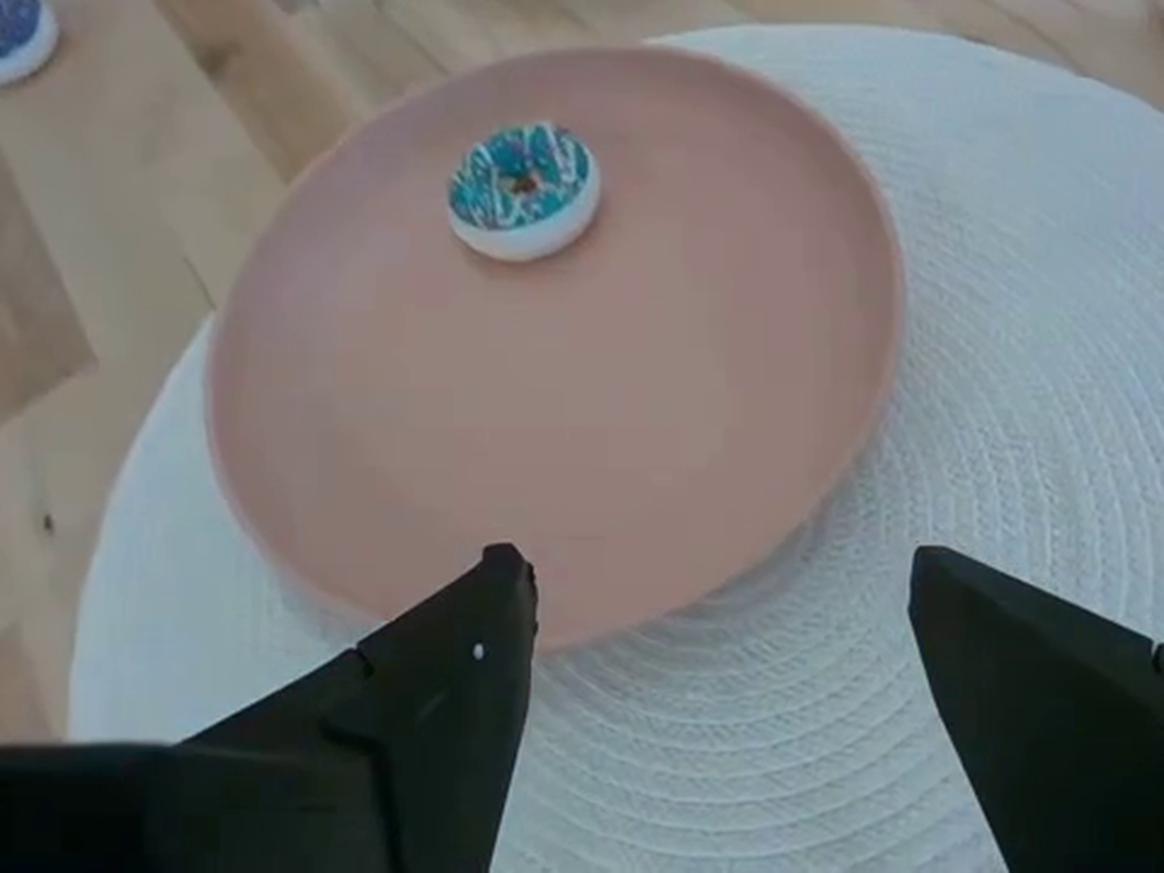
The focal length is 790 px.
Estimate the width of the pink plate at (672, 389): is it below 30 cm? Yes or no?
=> Yes.
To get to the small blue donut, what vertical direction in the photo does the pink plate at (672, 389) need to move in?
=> Up.
